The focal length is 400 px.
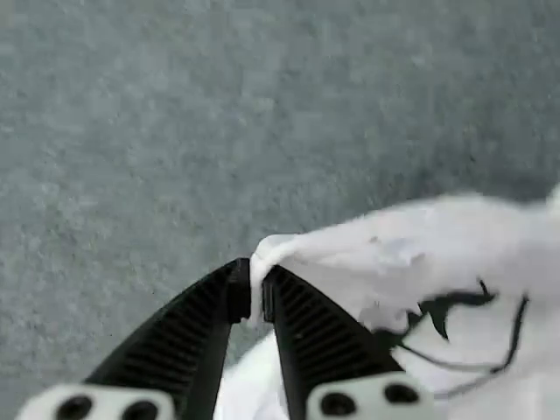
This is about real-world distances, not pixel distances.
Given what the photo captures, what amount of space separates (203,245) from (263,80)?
117 millimetres

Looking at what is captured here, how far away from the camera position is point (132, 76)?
0.27m

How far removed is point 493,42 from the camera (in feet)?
0.82

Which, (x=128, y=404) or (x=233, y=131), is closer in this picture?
(x=128, y=404)

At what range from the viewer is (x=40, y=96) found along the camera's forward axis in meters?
0.27

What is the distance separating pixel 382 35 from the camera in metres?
0.26

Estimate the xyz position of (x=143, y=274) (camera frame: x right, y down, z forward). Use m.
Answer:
(-0.084, 0.046, 0.267)

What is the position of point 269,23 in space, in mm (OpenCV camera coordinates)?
(0, -119, 261)

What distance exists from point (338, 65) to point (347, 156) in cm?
5.9

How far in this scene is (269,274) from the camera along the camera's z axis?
125 mm

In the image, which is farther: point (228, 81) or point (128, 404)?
point (228, 81)

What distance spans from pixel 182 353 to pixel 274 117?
0.20 metres

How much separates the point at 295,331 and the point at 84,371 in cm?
23.4

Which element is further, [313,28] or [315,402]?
[313,28]

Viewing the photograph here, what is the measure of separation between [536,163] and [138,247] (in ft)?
0.86

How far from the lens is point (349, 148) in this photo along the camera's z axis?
25.8 cm

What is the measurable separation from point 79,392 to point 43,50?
27.2 cm

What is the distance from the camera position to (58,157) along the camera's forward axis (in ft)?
0.89

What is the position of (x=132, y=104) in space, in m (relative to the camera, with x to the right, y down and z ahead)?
(-0.092, -0.068, 0.268)

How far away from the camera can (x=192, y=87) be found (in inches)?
10.45

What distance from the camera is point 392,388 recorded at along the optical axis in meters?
0.08
